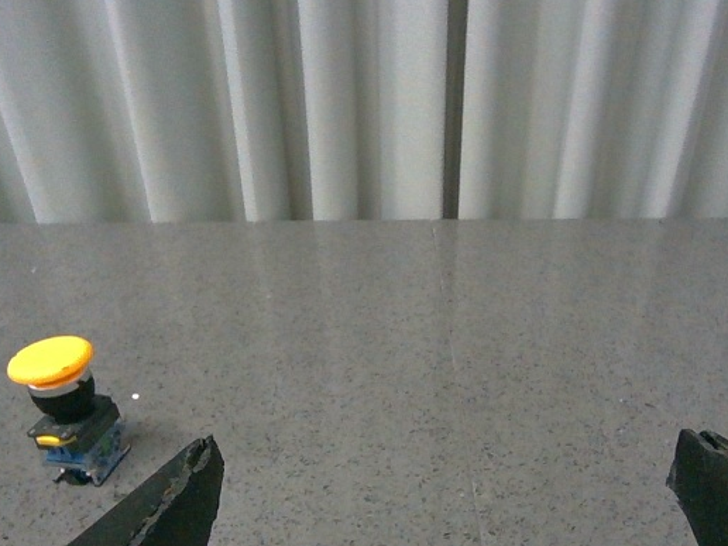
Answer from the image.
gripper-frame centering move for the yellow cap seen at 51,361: left 7in, down 3in
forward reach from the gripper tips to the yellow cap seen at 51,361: 6in
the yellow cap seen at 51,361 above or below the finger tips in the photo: above
